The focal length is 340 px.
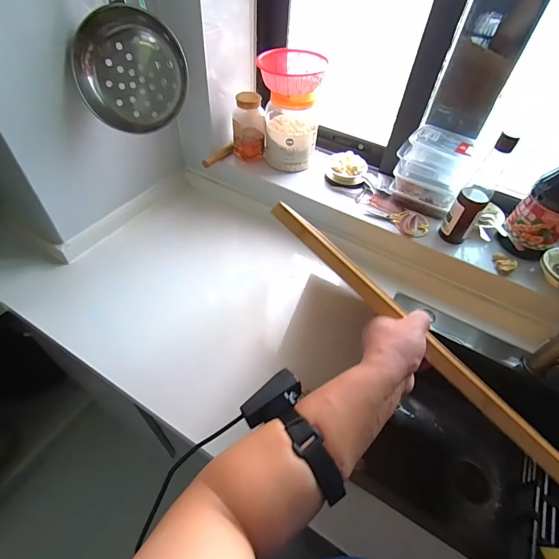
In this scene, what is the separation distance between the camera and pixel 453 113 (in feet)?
2.578

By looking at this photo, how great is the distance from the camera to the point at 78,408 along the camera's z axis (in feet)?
4.114

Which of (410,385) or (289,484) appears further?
(410,385)

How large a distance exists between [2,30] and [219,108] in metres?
0.464

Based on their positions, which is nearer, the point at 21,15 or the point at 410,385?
the point at 410,385

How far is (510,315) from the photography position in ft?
2.667

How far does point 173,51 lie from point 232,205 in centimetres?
48.2

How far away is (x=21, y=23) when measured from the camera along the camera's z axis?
590mm

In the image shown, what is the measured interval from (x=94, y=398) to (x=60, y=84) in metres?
1.077

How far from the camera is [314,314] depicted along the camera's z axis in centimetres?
83.0

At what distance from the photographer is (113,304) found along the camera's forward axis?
95.1 centimetres

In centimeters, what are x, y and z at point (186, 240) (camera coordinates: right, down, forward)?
(-29.8, -12.4, 107.1)

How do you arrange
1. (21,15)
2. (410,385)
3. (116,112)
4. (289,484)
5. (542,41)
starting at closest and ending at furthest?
(289,484) → (410,385) → (21,15) → (116,112) → (542,41)

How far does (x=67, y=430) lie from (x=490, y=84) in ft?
5.490

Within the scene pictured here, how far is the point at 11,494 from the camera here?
3.822 feet

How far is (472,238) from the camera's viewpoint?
2.698ft

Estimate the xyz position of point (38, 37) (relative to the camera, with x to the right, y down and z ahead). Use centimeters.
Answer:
(-44.5, -44.7, 62.2)

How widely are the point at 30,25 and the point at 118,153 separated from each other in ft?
0.936

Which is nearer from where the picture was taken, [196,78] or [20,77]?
[20,77]

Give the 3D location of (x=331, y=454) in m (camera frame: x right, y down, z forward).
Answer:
(0.047, 0.160, 0.306)

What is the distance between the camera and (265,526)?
0.893 ft

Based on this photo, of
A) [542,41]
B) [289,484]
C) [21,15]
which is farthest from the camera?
[542,41]

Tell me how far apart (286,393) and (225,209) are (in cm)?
83.4
